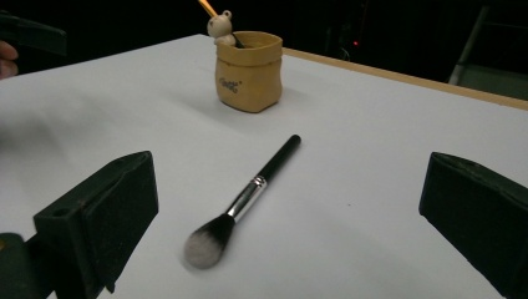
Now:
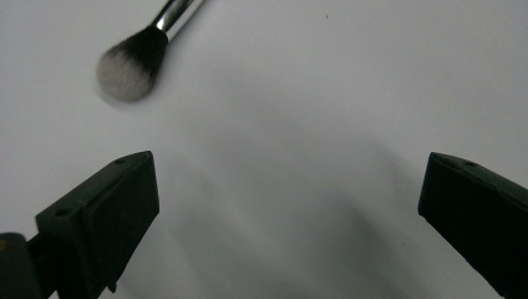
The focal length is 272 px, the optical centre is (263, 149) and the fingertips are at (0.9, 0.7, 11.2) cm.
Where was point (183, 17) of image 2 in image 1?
[246, 206]
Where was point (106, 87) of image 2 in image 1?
[190, 258]
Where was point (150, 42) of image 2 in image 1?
[223, 225]
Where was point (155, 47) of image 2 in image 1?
[226, 228]
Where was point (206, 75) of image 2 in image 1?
[261, 249]
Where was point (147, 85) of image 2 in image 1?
[218, 256]
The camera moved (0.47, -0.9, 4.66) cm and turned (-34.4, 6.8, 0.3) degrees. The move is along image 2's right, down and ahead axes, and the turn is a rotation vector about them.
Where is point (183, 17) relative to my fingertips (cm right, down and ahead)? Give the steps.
Match in image 1: (246, 206)
Lens distortion: small
Without the rotation = (246, 206) rotated by (34.4, -6.8, -0.3) degrees = (210, 36)
Parallax in x = 210 − 183 = 27 px
Pixels from centre = 210 − 263 = -53 px
Depth = (focal length × move right − pixels from centre × move ahead) ÷ parallax = (272 × 0.47 − (-53) × 4.66) ÷ 27 = (127.84 − (-246.98)) ÷ 27 = 374.82 ÷ 27 = 13.9 cm
Right of the camera = (x − centre x) × depth ÷ focal length = (183 − 263) × 13.9 ÷ 272 = -4.1 cm
Down from the camera = (y − centre y) × depth ÷ focal length = (17 − 149) × 13.9 ÷ 272 = -6.7 cm
From the fingertips = (right, down, depth) − fingertips = (-4.1, -6.7, 13.9) − (0.9, 0.7, 11.2) = (-5.0, -7.4, 2.7) cm
Between the fingers? no
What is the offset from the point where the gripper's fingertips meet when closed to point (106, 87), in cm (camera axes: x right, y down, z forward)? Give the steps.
Match in image 1: (190, 258)
Lens distortion: small
Without the rotation = (190, 258) rotated by (34.4, -6.8, -0.3) degrees = (158, 90)
Parallax in x = 158 − 106 = 52 px
Pixels from centre = 158 − 263 = -105 px
Depth = (focal length × move right − pixels from centre × move ahead) ÷ parallax = (272 × 0.47 − (-105) × 4.66) ÷ 52 = (127.84 − (-489.3)) ÷ 52 = 617.14 ÷ 52 = 11.9 cm
Right of the camera = (x − centre x) × depth ÷ focal length = (106 − 263) × 11.9 ÷ 272 = -6.9 cm
Down from the camera = (y − centre y) × depth ÷ focal length = (87 − 149) × 11.9 ÷ 272 = -2.7 cm
From the fingertips = (right, down, depth) − fingertips = (-6.9, -2.7, 11.9) − (0.9, 0.7, 11.2) = (-7.8, -3.4, 0.7) cm
Between the fingers? no
